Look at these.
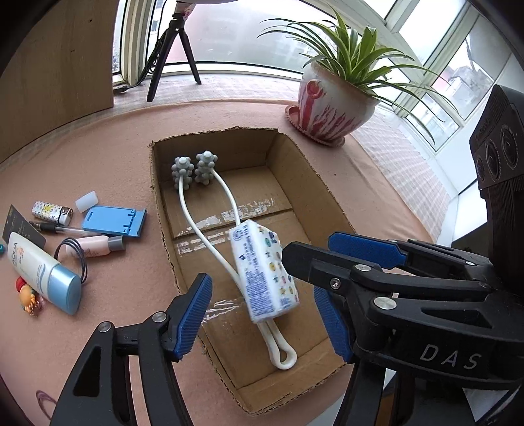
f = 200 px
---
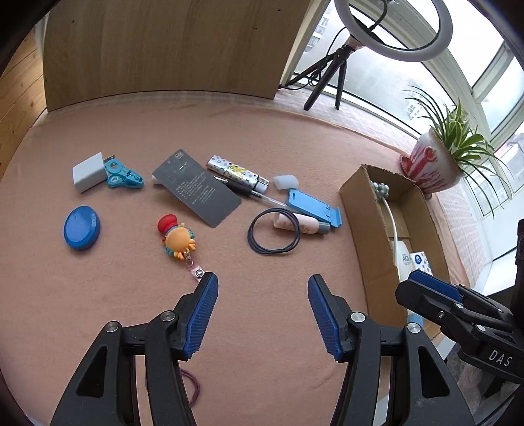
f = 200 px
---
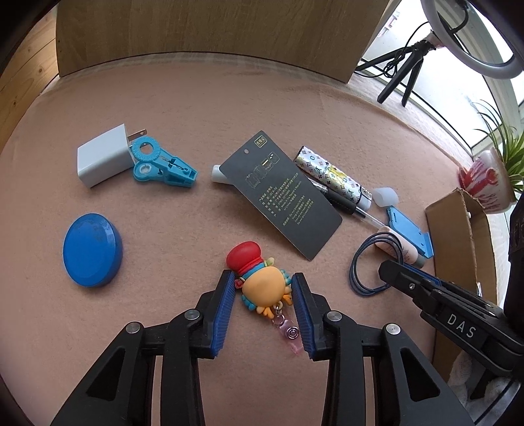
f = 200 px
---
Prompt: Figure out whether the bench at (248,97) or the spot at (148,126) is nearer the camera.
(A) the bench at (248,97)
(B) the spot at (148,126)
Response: B

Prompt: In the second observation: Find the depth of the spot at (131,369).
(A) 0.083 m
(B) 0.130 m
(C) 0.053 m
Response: C

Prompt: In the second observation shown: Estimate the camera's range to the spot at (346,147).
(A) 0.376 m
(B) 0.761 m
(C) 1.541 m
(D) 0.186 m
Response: A

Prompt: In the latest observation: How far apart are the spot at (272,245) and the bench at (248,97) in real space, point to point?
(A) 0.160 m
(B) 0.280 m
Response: A

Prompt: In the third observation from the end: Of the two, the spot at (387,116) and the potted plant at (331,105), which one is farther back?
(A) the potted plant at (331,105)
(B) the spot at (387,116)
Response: B

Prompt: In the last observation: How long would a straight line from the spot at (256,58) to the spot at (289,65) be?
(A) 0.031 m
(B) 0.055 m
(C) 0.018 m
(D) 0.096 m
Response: B

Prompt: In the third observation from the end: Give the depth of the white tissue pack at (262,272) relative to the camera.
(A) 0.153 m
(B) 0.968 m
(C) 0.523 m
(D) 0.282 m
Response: A

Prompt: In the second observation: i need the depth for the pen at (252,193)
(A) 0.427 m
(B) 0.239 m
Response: B

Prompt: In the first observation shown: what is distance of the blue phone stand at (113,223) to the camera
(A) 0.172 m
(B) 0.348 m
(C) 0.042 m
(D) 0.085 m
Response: A

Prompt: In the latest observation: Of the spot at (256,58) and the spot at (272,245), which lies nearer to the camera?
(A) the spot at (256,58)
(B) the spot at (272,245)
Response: B

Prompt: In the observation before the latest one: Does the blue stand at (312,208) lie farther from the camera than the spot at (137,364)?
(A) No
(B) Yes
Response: B

